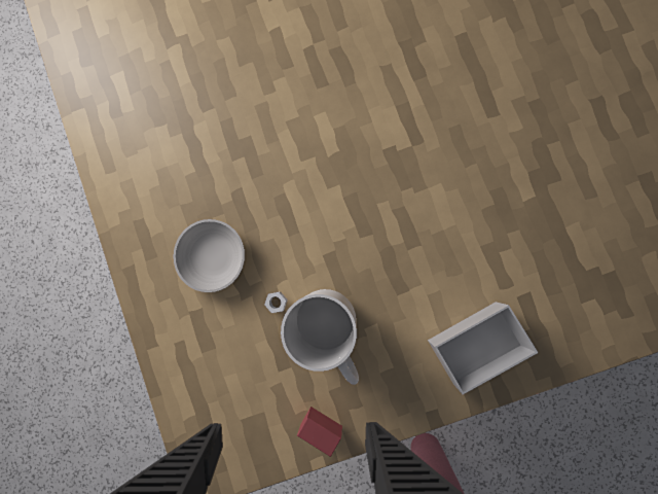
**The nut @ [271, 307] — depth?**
The depth is 19.6 in.

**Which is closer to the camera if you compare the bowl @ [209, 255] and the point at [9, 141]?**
The bowl @ [209, 255] is nearer the lens.

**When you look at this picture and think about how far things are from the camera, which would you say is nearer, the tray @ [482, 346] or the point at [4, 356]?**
The tray @ [482, 346] is closest.

